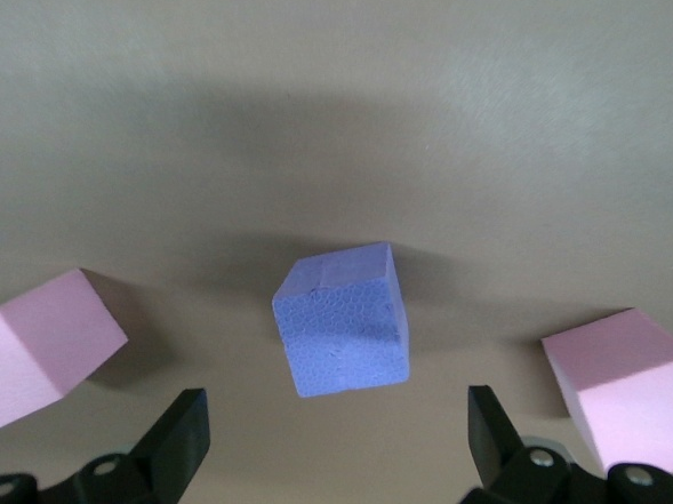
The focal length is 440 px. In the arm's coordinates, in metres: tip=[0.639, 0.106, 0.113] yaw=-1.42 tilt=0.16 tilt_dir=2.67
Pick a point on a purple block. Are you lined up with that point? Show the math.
Purple block: pixel (338, 306)
Where the gripper would land: (355, 324)
Offset right in the picture ≈ -0.008 m
Offset up in the picture ≈ 0.009 m
Picture right, in the arm's axes = (cos(yaw), sin(yaw)) = (cos(-1.42), sin(-1.42)) = (0.150, -0.989)
Picture up, in the arm's axes = (-sin(yaw), cos(yaw)) = (0.989, 0.150)
Move = offset right × picture right + offset up × picture up = -0.008 × (0.150, -0.989) + 0.009 × (0.989, 0.150) = (0.008, 0.009) m
Goal = tip + move = (0.639, 0.106) + (0.008, 0.009) = (0.647, 0.115) m
Distance to move = √(0.008² + 0.009²) = 0.012 m
Lined up (within 0.02 m)? 0.012 < 0.02, so yes
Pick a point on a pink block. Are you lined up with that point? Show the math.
Pink block: pixel (59, 333)
Where the gripper would land: (355, 324)
Offset right in the picture ≈ -0.177 m
Offset up in the picture ≈ -0.020 m
Picture right, in the arm's axes = (cos(yaw), sin(yaw)) = (cos(-1.42), sin(-1.42)) = (0.150, -0.989)
Picture up, in the arm's axes = (-sin(yaw), cos(yaw)) = (0.989, 0.150)
Move = offset right × picture right + offset up × picture up = -0.177 × (0.150, -0.989) + (-0.020) × (0.989, 0.150) = (-0.046, 0.172) m
Goal = tip + move = (0.639, 0.106) + (-0.046, 0.172) = (0.593, 0.278) m
Distance to move = √((-0.046)² + 0.172²) = 0.178 m
Lined up (within 0.02 m)? 0.178 ≥ 0.02, so no
